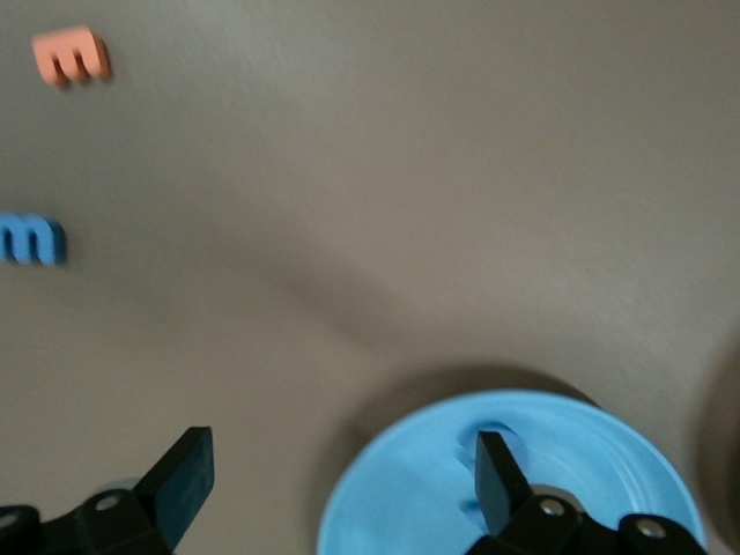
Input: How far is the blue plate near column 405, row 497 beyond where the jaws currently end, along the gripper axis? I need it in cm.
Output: 8
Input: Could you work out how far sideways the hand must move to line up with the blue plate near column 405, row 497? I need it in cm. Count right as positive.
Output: 3
